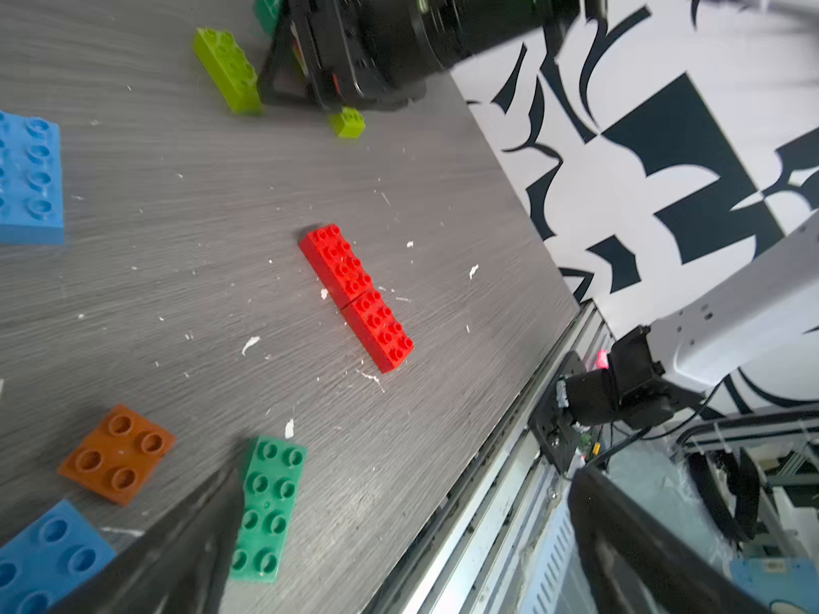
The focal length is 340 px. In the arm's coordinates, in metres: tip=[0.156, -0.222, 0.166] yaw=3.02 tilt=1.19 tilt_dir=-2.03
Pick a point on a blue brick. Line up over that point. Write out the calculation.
Blue brick: pixel (26, 563)
Going straight down, the gripper lands at: (227, 518)
Error right in the image ≈ -0.076 m
Error up in the image ≈ -0.016 m
Image right, in the arm's axes = (cos(yaw), sin(yaw)) = (cos(3.02), sin(3.02)) = (-0.993, 0.121)
Image up, in the arm's axes = (-sin(yaw), cos(yaw)) = (-0.121, -0.993)
Move = error right × image right + error up × image up = -0.076 × (-0.993, 0.121) + (-0.016) × (-0.121, -0.993) = (0.077, 0.007) m
New position = tip + move = (0.156, -0.222) + (0.077, 0.007) = (0.233, -0.215) m
Length of the move = √(0.077² + 0.007²) = 0.077 m
Already lined up (within 0.02 m)? 0.077 ≥ 0.02, so no
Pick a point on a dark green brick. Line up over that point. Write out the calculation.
Dark green brick: pixel (268, 510)
Going straight down, the gripper lands at: (227, 518)
Error right in the image ≈ 0.015 m
Error up in the image ≈ 0.003 m
Image right, in the arm's axes = (cos(yaw), sin(yaw)) = (cos(3.02), sin(3.02)) = (-0.993, 0.121)
Image up, in the arm's axes = (-sin(yaw), cos(yaw)) = (-0.121, -0.993)
Move = error right × image right + error up × image up = 0.015 × (-0.993, 0.121) + 0.003 × (-0.121, -0.993) = (-0.015, -0.001) m
New position = tip + move = (0.156, -0.222) + (-0.015, -0.001) = (0.141, -0.223) m
Length of the move = √((-0.015)² + (-0.001)²) = 0.015 m
Already lined up (within 0.02 m)? 0.015 < 0.02, so yes
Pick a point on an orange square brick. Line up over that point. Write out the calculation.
Orange square brick: pixel (117, 454)
Going straight down, the gripper lands at: (227, 518)
Error right in the image ≈ -0.061 m
Error up in the image ≈ 0.022 m
Image right, in the arm's axes = (cos(yaw), sin(yaw)) = (cos(3.02), sin(3.02)) = (-0.993, 0.121)
Image up, in the arm's axes = (-sin(yaw), cos(yaw)) = (-0.121, -0.993)
Move = error right × image right + error up × image up = -0.061 × (-0.993, 0.121) + 0.022 × (-0.121, -0.993) = (0.058, -0.029) m
New position = tip + move = (0.156, -0.222) + (0.058, -0.029) = (0.214, -0.251) m
Length of the move = √(0.058² + (-0.029)²) = 0.065 m
Already lined up (within 0.02 m)? 0.065 ≥ 0.02, so no
